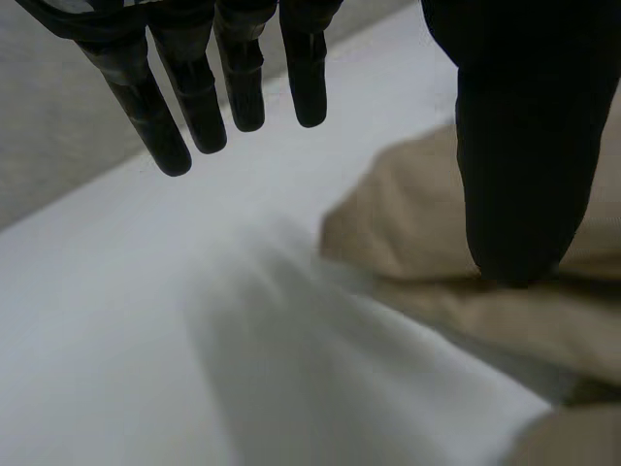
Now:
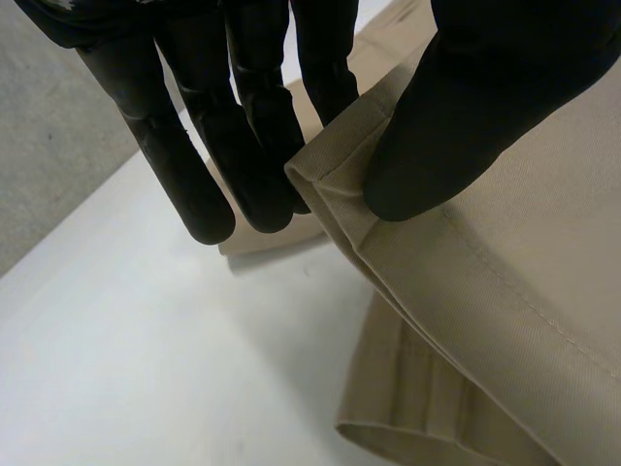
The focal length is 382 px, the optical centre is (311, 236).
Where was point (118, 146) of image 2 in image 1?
[127, 139]
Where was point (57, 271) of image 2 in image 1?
[14, 267]
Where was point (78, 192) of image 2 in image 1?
[69, 180]
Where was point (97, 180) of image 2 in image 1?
[94, 171]
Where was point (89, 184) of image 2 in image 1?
[84, 174]
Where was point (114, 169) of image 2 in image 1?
[115, 163]
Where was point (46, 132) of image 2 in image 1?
[49, 107]
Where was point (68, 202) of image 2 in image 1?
[55, 188]
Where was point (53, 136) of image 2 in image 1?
[56, 113]
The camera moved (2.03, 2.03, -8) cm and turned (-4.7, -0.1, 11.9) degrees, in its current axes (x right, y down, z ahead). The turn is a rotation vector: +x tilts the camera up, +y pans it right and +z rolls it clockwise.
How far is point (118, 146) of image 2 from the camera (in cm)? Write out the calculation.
In image 1: (127, 139)
Lens distortion: small
With the camera's turn undone = (127, 139) rotated by (4.7, 0.1, -11.9) degrees = (104, 146)
Parallax in x = 104 - 118 = -14 px
Pixels from centre = 104 - 311 = -207 px
Depth = (focal length · move right - pixels from centre · move ahead) / parallax = (382 · 2.03 - (-207) · (-8)) / (-14) = (775.46 - 1656) / (-14) = -880.54 / (-14) = 62.9 cm
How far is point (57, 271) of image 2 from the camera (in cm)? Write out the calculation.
In image 1: (14, 267)
Lens distortion: small
With the camera's turn undone = (14, 267) rotated by (4.7, 0.1, -11.9) degrees = (27, 296)
Parallax in x = 27 - 57 = -30 px
Pixels from centre = 27 - 311 = -284 px
Depth = (focal length · move right - pixels from centre · move ahead) / parallax = (382 · 2.03 - (-284) · (-8)) / (-30) = (775.46 - 2272) / (-30) = -1496.54 / (-30) = 49.9 cm
